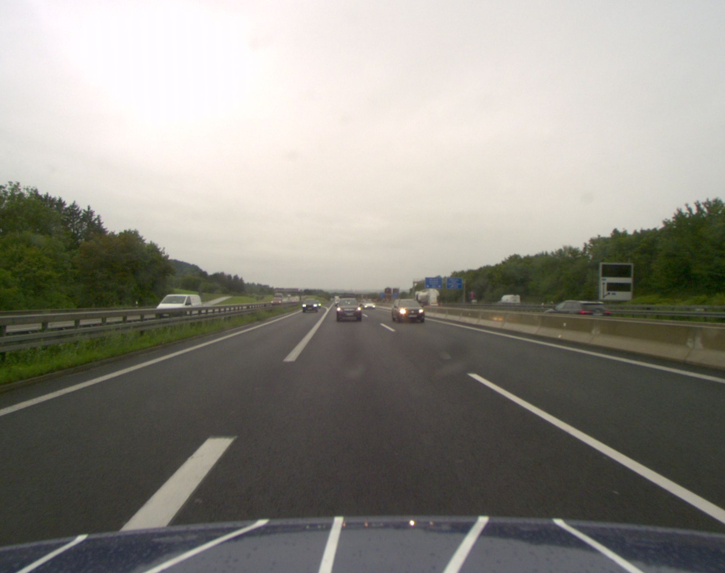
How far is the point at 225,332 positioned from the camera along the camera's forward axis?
22542 millimetres

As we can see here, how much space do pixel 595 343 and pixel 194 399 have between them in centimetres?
1119

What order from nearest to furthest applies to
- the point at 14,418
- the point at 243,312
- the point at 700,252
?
the point at 14,418, the point at 243,312, the point at 700,252

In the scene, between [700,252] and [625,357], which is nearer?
[625,357]

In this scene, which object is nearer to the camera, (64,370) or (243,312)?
(64,370)

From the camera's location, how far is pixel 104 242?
4585 cm

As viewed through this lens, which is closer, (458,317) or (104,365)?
(104,365)

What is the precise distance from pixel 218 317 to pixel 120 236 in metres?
34.7

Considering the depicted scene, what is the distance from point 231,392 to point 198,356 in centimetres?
603

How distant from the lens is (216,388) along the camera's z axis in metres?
8.15

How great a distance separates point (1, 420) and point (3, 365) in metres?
3.66

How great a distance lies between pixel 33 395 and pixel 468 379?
834cm

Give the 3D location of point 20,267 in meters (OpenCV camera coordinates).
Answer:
(-27.33, -1.49, 32.66)

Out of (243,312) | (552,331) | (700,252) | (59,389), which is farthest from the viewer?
(700,252)

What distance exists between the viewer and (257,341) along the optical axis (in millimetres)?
17217

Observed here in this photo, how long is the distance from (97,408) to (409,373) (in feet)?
19.7

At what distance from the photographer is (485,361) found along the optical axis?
35.8 ft

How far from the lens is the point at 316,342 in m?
16.2

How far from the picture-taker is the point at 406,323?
2617cm

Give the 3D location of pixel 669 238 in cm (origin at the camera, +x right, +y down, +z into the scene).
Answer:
(4587, -714, 6738)

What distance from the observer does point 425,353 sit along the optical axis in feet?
41.2

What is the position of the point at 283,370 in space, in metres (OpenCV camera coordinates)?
(-1.95, 2.02, 10.10)

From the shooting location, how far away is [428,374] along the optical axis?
9267 mm
